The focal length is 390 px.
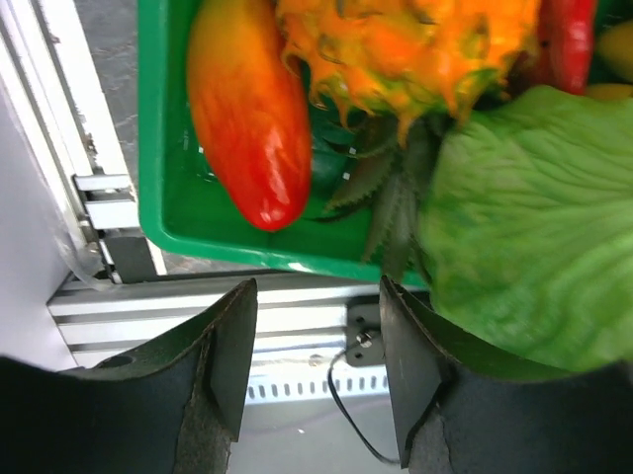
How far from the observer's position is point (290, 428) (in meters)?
0.38

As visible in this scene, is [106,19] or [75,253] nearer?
[106,19]

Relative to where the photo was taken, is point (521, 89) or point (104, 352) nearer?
point (521, 89)

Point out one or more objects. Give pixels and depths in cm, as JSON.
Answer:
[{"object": "metal rail", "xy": [297, 316], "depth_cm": 30.4}, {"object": "spiky orange fruit", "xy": [396, 49], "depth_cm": 11.7}, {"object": "red-orange mango", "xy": [247, 118], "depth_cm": 16.0}]

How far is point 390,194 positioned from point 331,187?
0.07 metres

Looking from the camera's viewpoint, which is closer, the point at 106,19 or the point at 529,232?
the point at 529,232

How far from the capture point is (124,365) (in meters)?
0.07

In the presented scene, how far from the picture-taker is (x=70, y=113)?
0.765ft

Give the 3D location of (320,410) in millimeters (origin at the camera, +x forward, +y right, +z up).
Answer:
(366, -1, -163)

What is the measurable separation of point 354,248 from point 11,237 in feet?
0.72

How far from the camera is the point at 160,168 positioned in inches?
6.69

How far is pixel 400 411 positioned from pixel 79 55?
0.24m

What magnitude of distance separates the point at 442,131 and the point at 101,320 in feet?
0.90

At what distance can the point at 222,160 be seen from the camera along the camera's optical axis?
0.17 m

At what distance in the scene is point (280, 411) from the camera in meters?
0.36

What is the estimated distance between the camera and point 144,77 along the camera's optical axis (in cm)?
15.0

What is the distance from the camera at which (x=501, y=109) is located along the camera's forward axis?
0.15m

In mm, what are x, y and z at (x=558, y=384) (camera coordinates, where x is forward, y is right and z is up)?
(42, 26, -16)
